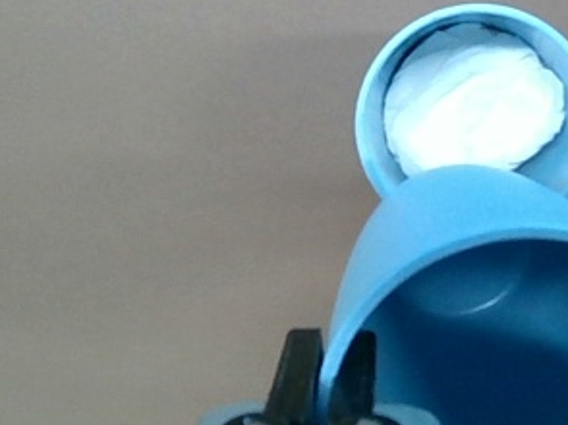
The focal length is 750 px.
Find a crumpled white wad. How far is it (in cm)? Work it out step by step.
Location: (476, 103)
Edges: (384, 109), (564, 98)
Apparent size = √((564 − 384)² + (109 − 98)²) = 180 px
True size ≈ 6.8 cm
Depth = focal length × true size ÷ apparent size = 750 × 6.8 ÷ 180 = 28.3 cm
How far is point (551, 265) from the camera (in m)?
0.227
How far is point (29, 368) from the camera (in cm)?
37.8
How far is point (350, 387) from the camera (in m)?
0.136
